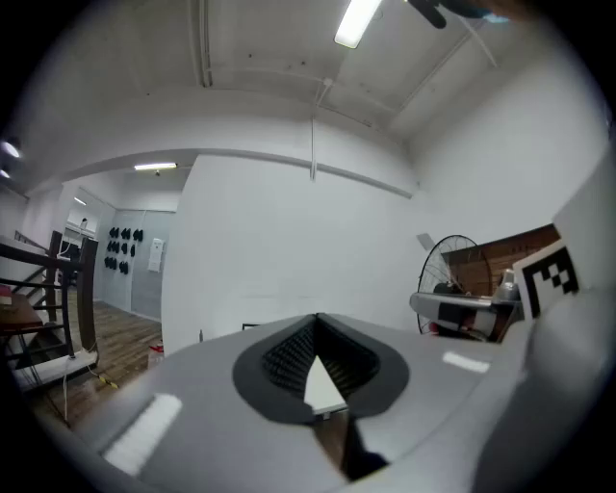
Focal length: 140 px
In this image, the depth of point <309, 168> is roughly 1213 mm.
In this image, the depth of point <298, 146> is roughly 1194 mm.
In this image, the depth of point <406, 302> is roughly 1172 mm.
